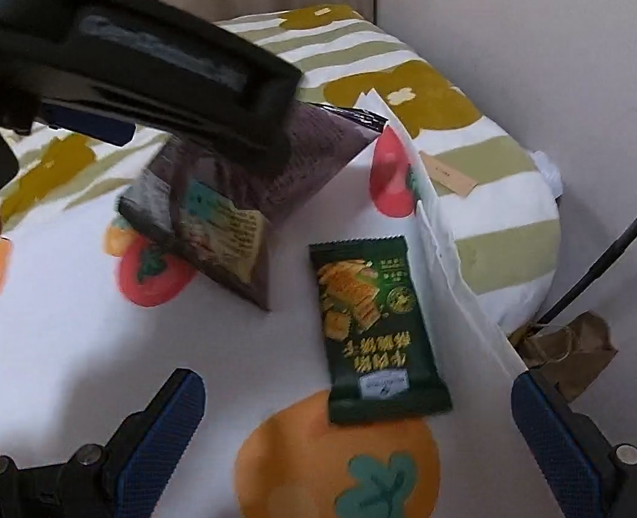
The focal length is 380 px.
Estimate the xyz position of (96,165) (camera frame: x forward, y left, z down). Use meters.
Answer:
(0.594, 0.418, -0.174)

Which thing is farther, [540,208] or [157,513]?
[540,208]

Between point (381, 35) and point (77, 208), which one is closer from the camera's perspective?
point (77, 208)

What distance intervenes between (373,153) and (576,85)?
539 mm

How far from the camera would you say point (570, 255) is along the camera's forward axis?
0.635 meters

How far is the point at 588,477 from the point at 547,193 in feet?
1.622

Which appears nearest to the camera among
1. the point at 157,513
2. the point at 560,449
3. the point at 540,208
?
the point at 560,449

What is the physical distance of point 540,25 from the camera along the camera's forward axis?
508mm

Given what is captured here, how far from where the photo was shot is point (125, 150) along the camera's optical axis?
607mm

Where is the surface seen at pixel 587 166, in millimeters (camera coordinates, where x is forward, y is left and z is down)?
(533, -481, -172)

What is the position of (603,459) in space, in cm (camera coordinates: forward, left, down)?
(5.5, -6.1, 4.4)

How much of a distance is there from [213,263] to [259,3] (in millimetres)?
1260

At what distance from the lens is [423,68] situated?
0.649 metres

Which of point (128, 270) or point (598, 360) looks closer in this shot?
point (128, 270)

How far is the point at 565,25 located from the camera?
1.486ft

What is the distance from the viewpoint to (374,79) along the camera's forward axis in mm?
647

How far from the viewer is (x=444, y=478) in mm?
128

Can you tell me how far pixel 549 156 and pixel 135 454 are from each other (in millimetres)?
786

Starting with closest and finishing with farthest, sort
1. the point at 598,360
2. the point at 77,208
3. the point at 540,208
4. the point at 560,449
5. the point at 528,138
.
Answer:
the point at 560,449, the point at 77,208, the point at 540,208, the point at 598,360, the point at 528,138

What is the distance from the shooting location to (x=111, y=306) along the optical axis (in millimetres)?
198

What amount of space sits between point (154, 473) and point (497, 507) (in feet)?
0.415

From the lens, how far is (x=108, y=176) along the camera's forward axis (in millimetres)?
557

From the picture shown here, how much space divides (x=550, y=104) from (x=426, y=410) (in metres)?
0.683
